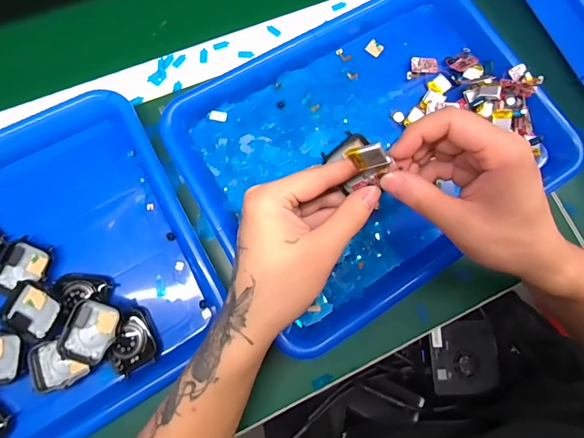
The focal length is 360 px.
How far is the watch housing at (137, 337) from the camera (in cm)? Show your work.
Edges: (130, 307), (129, 375)
Actual size ~ 5.5 cm
Size in pixels = sqrt((130 - 129)**2 + (375 - 307)**2) = 68 px
Depth = focal length * actual size / size in pixels = 360 * 5.5 / 68 = 29.1 cm
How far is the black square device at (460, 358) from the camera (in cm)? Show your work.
Edges: (465, 320), (464, 396)
Actual size ~ 8.4 cm
Size in pixels = sqrt((465 - 464)**2 + (396 - 320)**2) = 76 px
Depth = focal length * actual size / size in pixels = 360 * 8.4 / 76 = 39.8 cm
